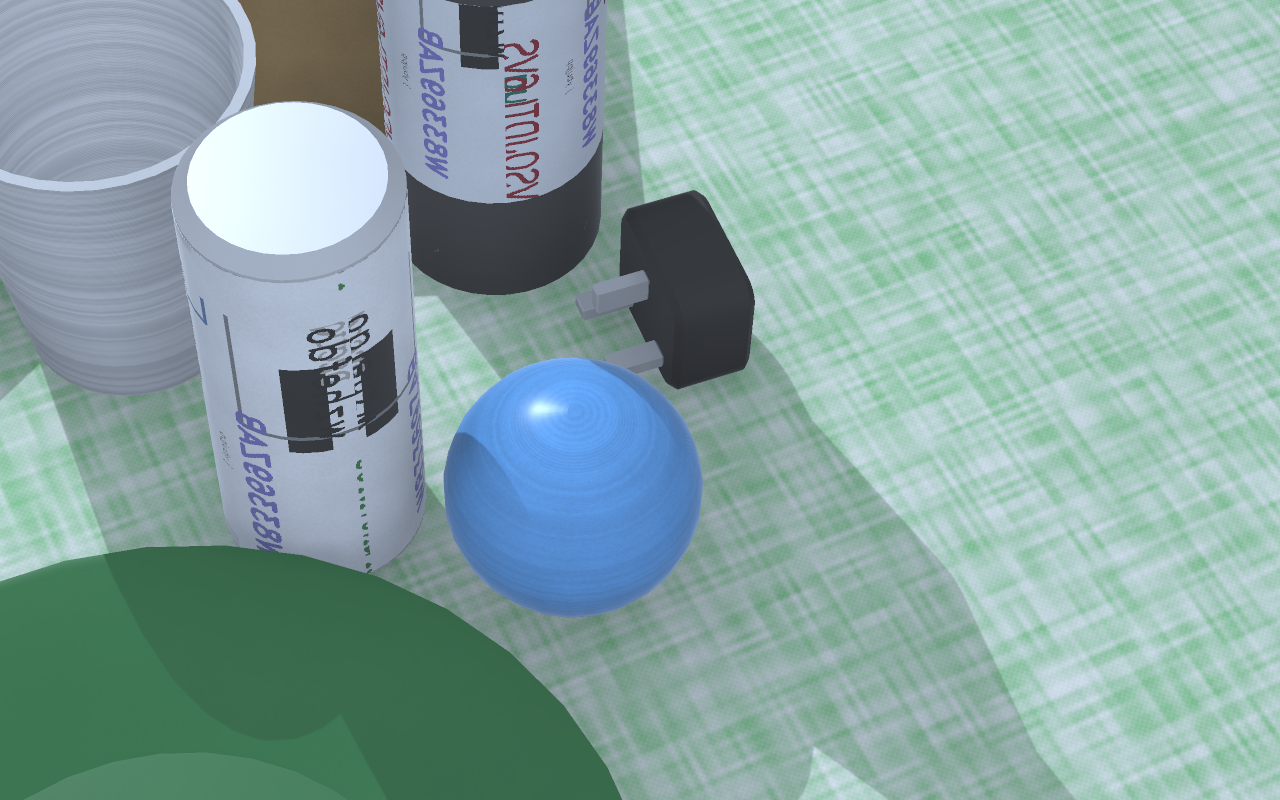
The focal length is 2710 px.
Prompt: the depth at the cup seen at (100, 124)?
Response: Roughly 73.7 centimeters

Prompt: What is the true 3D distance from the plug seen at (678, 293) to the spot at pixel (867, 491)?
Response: Roughly 7.4 centimeters

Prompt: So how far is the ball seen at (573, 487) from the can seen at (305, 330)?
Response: Roughly 8.0 centimeters

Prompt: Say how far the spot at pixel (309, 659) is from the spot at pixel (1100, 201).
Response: Roughly 27.3 centimeters

